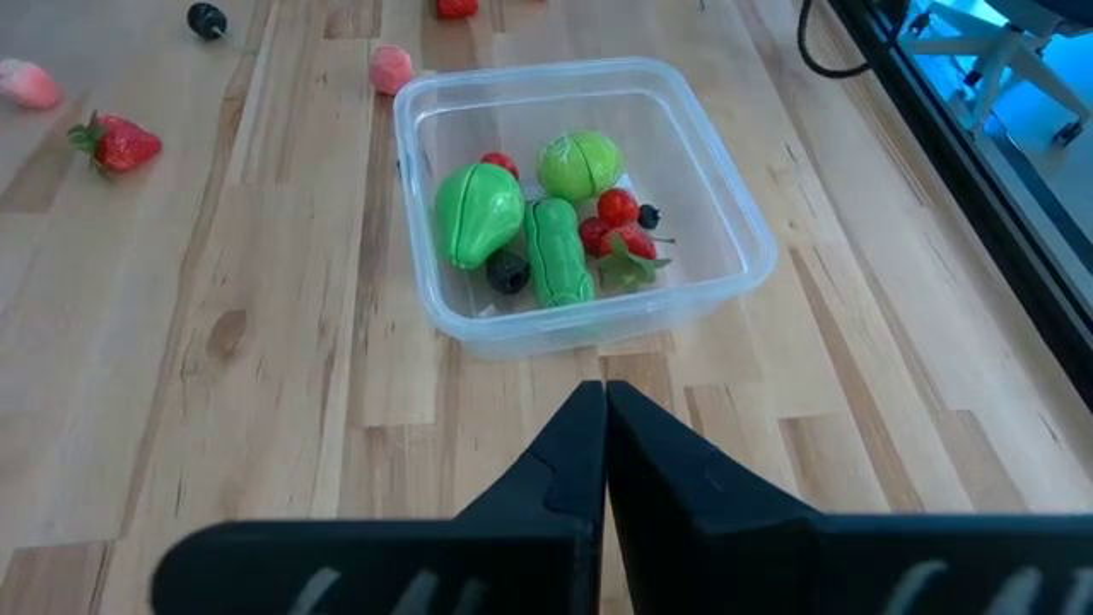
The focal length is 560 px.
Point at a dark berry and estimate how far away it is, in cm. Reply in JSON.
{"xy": [506, 267], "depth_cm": 31.5}
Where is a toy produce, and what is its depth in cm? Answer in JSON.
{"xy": [480, 197], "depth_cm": 30.2}
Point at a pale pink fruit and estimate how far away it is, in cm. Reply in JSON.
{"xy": [28, 86], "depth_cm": 35.3}
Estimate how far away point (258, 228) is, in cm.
33.2
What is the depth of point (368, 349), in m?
0.30
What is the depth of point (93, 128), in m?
0.33
